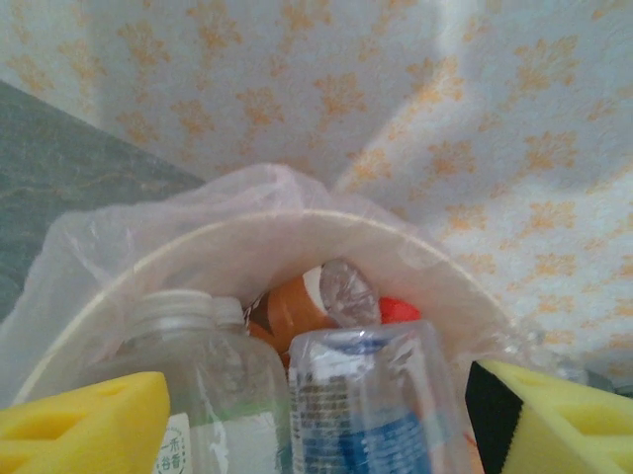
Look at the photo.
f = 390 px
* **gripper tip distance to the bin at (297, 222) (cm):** 11.6
